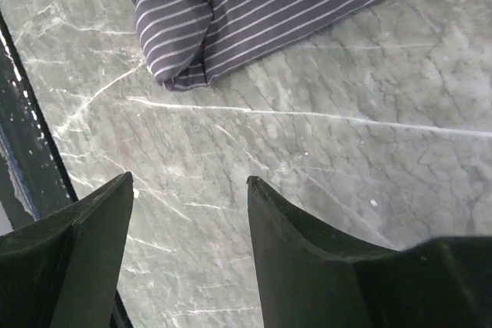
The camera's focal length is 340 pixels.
- Is the underwear near [192, 11] less than 4 cm from where the fingers end? Write 1 for yes and 0 for no.
= 0
